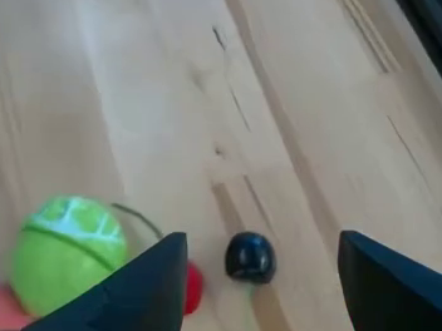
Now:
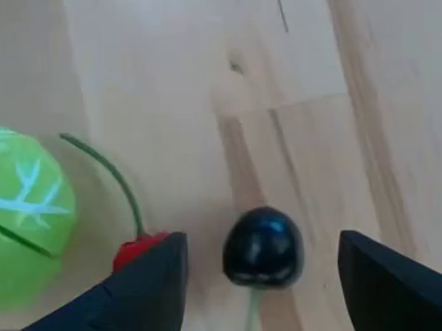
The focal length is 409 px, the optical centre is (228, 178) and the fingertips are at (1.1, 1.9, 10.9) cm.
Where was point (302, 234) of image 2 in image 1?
[274, 248]
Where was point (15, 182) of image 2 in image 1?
[95, 223]
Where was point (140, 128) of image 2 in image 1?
[161, 194]
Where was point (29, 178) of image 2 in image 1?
[102, 222]
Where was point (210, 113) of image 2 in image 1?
[204, 181]
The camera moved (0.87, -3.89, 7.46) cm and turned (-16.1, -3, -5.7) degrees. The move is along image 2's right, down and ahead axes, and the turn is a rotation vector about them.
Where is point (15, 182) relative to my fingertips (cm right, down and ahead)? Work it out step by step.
Same point in image 1: (95, 223)
Lens distortion: small
Without the rotation = (95, 223) rotated by (16.1, 3, 5.7) degrees = (119, 95)
Shift in x = 119 - 15 = 104 px
Pixels from centre = 119 - 228 = -109 px
Depth = (focal length * move right - pixels from centre * move ahead) / shift = (409 * 0.87 - (-109) * 7.46) / 104 = (355.83 - (-813.14)) / 104 = 1168.97 / 104 = 11.2 cm
Right of the camera = (x - centre x) * depth / focal length = (15 - 228) * 11.2 / 409 = -5.8 cm
Down from the camera = (y - centre y) * depth / focal length = (182 - 178) * 11.2 / 409 = 0.1 cm
From the fingertips = (right, down, depth) - fingertips = (-5.8, 0.1, 11.2) - (1.1, 1.9, 10.9) = (-6.9, -1.8, 0.3) cm
Would the fingertips close on that exact spot? no
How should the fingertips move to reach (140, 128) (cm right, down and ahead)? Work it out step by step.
Same point in image 1: (161, 194)
Lens distortion: small
Without the rotation = (161, 194) rotated by (16.1, 3, 5.7) degrees = (186, 72)
Shift in y = 72 - 128 = -56 px
Pixels from centre = 72 - 178 = -106 px
Depth = (focal length * move down - pixels from centre * move ahead) / shift = (409 * (-3.89) - (-106) * 7.46) / (-56) = (-1591.01 - (-790.76)) / (-56) = -800.25 / (-56) = 14.3 cm
Right of the camera = (x - centre x) * depth / focal length = (140 - 228) * 14.3 / 409 = -3.1 cm
Down from the camera = (y - centre y) * depth / focal length = (128 - 178) * 14.3 / 409 = -1.7 cm
From the fingertips = (right, down, depth) - fingertips = (-3.1, -1.7, 14.3) - (1.1, 1.9, 10.9) = (-4.2, -3.6, 3.4) cm
Would the fingertips close on that exact spot? no
